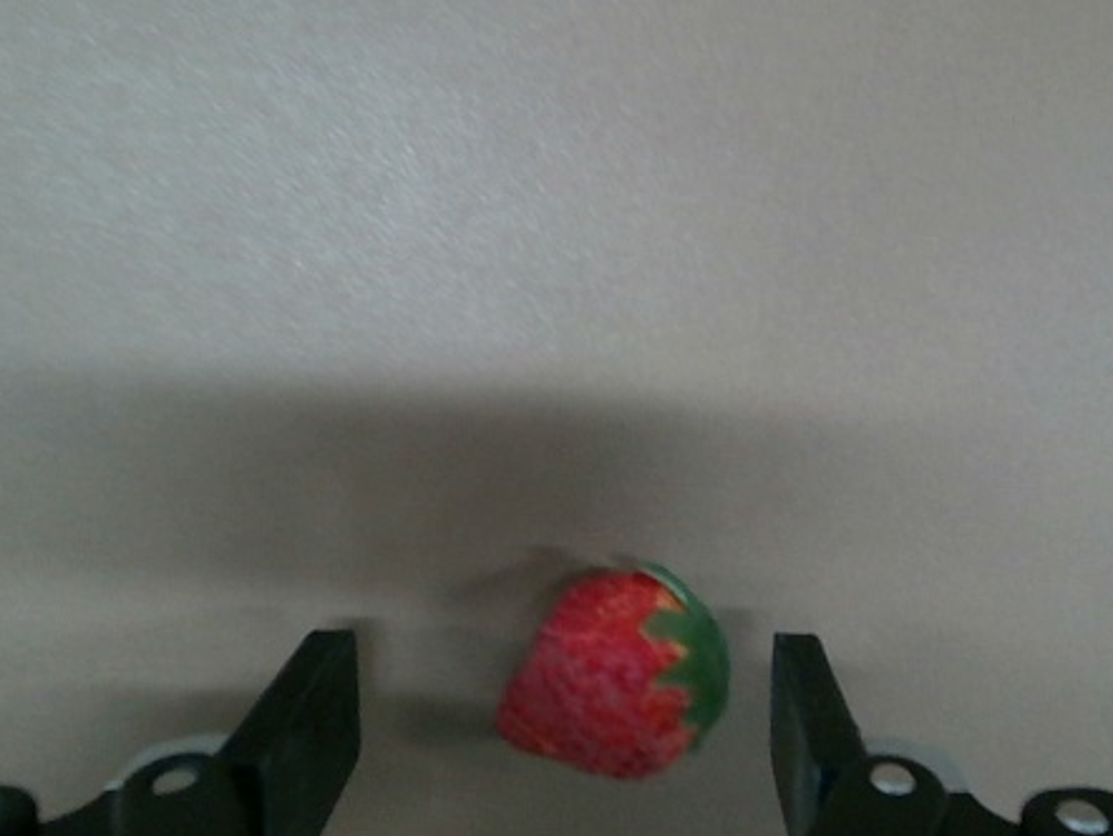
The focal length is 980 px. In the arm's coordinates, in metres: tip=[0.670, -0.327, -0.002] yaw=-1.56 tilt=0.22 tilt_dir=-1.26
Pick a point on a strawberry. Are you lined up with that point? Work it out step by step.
Strawberry: at (620, 688)
Going straight down, the gripper lands at: (563, 676)
Error right in the image: about 0.007 m
Error up in the image: about 0.003 m
Image right, in the arm's axes = (cos(yaw), sin(yaw)) = (cos(-1.56), sin(-1.56)) = (0.011, -1.000)
Image up, in the arm's axes = (-sin(yaw), cos(yaw)) = (1.000, 0.011)
Move = error right * image right + error up * image up = 0.007 * (0.011, -1.000) + 0.003 * (1.000, 0.011) = (0.003, -0.007) m
New position = tip + move = (0.670, -0.327) + (0.003, -0.007) = (0.673, -0.334) m
Length of the move = sqrt(0.003^2 + (-0.007)^2) = 0.008 m
Lined up (within 0.02 m)? 0.008 < 0.02, so yes
